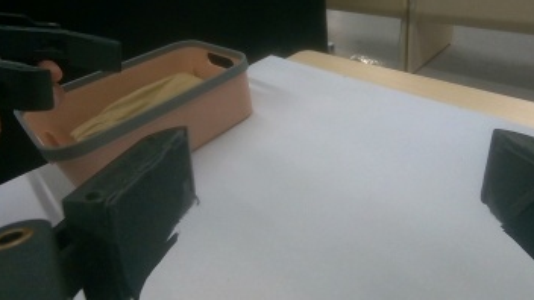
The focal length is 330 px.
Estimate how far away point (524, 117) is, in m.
0.453
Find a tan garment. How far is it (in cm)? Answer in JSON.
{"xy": [158, 91], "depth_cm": 54.0}
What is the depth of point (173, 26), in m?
1.074
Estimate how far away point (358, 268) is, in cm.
27.8
